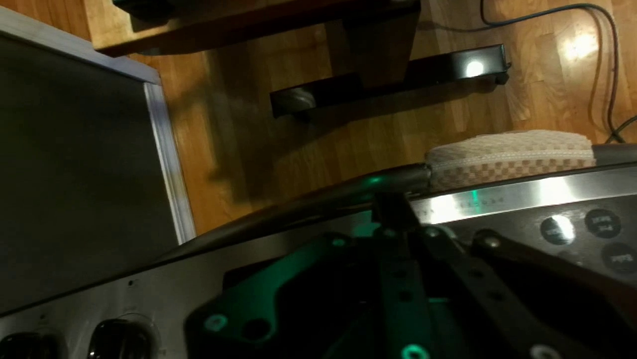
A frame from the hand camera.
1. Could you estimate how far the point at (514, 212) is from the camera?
Approximately 23.2 centimeters.
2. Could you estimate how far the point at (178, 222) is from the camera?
Approximately 112.3 centimeters.
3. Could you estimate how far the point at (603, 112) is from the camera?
Approximately 98.2 centimeters.
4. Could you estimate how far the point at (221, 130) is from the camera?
Approximately 116.0 centimeters.
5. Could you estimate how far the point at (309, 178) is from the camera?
Approximately 112.4 centimeters.
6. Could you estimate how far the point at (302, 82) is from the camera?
Approximately 110.7 centimeters.
